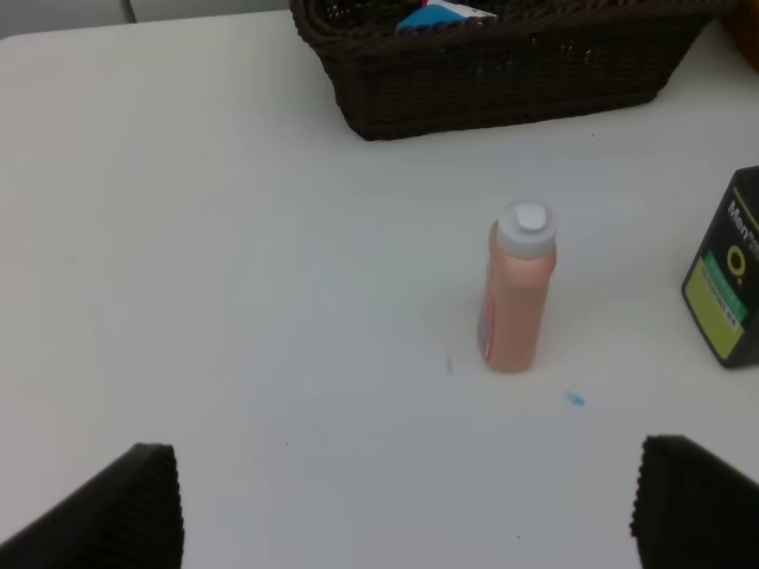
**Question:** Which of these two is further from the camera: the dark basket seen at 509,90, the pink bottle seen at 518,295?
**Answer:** The dark basket, it's more distant.

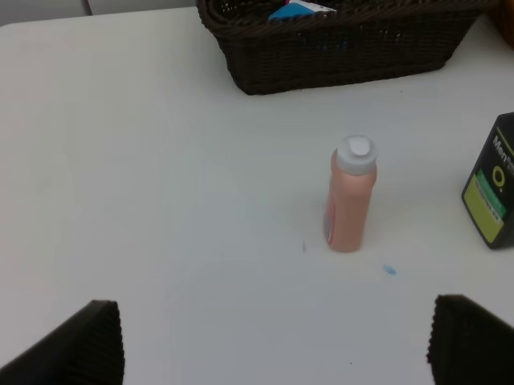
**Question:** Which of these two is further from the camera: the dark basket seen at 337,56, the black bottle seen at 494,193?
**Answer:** The dark basket, it's more distant.

